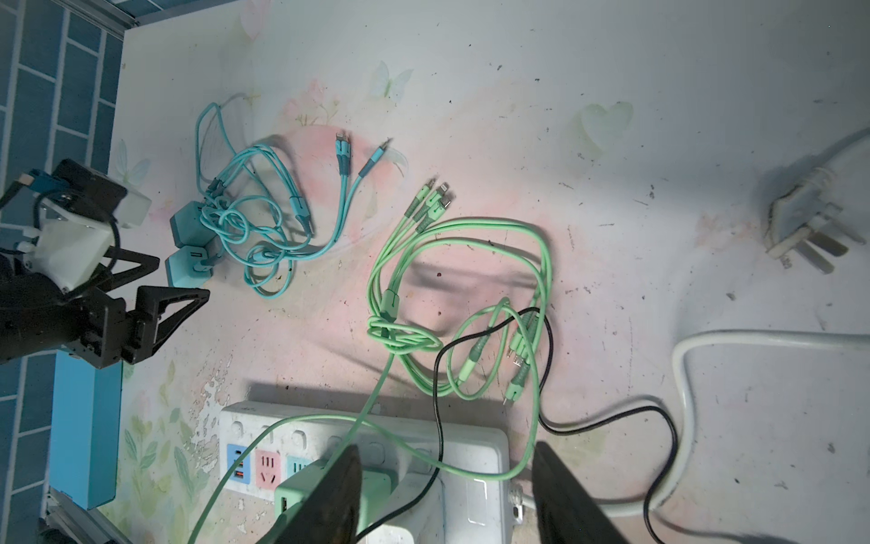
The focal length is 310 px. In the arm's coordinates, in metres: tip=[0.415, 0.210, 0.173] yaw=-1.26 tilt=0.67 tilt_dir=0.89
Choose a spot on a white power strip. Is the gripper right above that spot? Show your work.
White power strip: at (476, 511)
Where the gripper would land: (517, 372)
Error right in the picture ~ -0.028 m
Error up in the picture ~ -0.090 m
Picture right, in the arm's axes = (cos(yaw), sin(yaw)) = (cos(-1.26), sin(-1.26)) = (0.306, -0.952)
Picture up, in the arm's axes = (-sin(yaw), cos(yaw)) = (0.952, 0.306)
Move = error right * picture right + error up * picture up = -0.028 * (0.306, -0.952) + (-0.090) * (0.952, 0.306) = (-0.094, -0.001) m
New position = tip + move = (0.415, 0.210) + (-0.094, -0.001) = (0.321, 0.209) m
Distance to move = sqrt((-0.094)**2 + (-0.001)**2) = 0.094 m
Lined up (within 0.02 m)? 0.094 >= 0.02, so no
